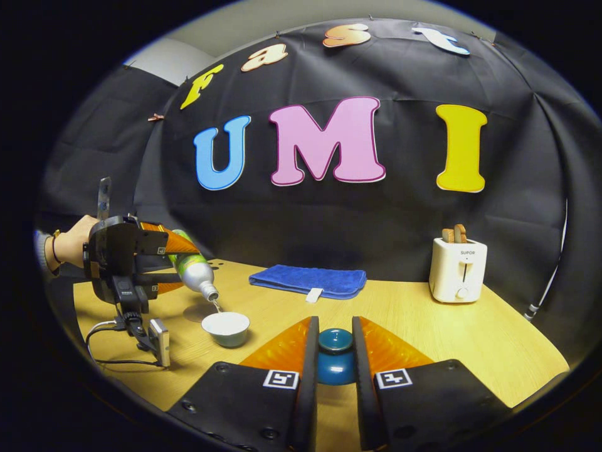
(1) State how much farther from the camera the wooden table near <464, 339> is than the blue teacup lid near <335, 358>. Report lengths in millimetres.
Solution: roughly 111 mm
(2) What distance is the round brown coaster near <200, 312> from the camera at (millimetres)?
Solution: roughly 396 mm
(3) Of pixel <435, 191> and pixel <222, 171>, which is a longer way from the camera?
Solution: pixel <222, 171>
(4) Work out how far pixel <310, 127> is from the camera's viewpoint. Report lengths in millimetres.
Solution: roughly 597 mm
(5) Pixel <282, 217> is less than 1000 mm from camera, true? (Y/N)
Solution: Y
